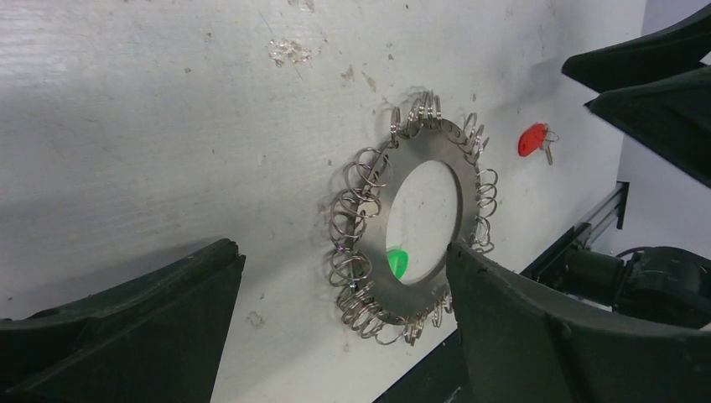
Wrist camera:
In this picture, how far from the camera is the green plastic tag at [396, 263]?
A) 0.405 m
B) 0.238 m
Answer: B) 0.238 m
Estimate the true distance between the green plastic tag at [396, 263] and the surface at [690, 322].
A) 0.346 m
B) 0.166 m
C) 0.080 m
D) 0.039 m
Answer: A) 0.346 m
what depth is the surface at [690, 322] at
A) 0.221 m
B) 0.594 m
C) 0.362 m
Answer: C) 0.362 m
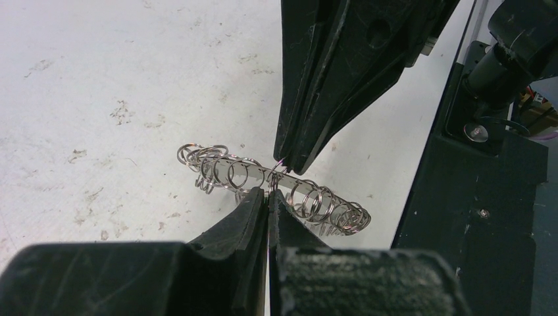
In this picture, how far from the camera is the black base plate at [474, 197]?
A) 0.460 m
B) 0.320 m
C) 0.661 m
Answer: B) 0.320 m
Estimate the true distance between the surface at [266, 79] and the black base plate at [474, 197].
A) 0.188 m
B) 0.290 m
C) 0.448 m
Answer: B) 0.290 m
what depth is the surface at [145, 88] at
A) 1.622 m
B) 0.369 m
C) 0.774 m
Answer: B) 0.369 m
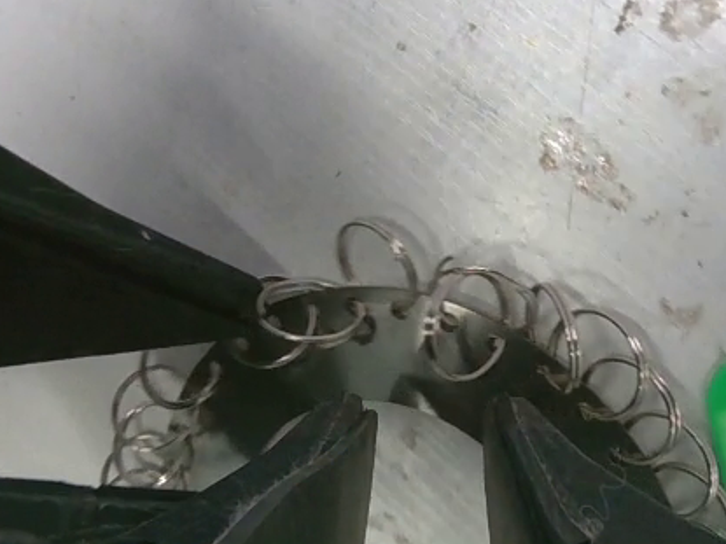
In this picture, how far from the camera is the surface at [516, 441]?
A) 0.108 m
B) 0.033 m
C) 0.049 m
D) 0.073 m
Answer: A) 0.108 m
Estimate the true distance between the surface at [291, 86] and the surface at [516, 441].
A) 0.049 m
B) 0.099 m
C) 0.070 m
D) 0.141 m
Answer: B) 0.099 m
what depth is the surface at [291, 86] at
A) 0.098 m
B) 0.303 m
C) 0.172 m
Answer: C) 0.172 m
